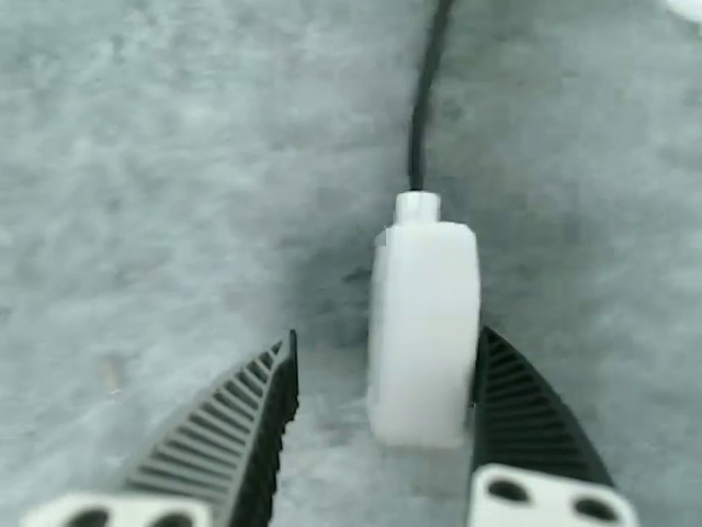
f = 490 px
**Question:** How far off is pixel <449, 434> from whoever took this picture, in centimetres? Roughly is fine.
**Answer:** approximately 11 centimetres

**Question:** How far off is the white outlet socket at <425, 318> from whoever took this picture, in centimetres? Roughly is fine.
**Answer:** approximately 11 centimetres

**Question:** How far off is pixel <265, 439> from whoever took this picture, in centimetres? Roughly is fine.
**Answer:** approximately 9 centimetres

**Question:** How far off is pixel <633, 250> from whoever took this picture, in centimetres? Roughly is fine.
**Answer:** approximately 14 centimetres

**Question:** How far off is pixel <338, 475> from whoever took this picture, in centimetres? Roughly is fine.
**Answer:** approximately 14 centimetres

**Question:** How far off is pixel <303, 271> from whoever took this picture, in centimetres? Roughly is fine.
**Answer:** approximately 14 centimetres

